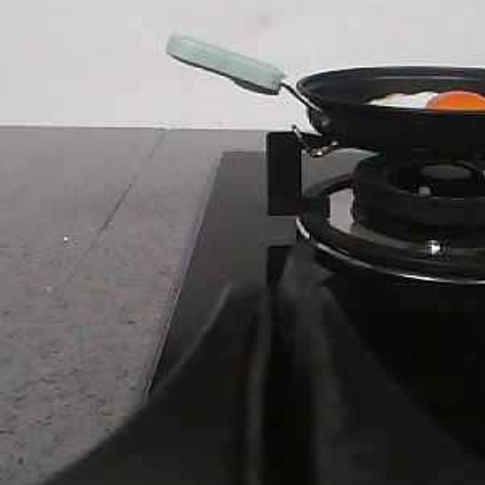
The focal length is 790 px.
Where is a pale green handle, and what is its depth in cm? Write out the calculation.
Position in the image: (253, 74)
Edges: (166, 44), (280, 84)
Size in pixels = sqrt((280 - 166)^2 + (84 - 44)^2) = 121 px
Actual size: about 6.2 cm
Depth = focal length * actual size / size in pixels = 790 * 6.2 / 121 = 40.5 cm
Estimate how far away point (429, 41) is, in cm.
72.0
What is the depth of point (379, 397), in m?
0.085
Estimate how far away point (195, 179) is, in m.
0.582
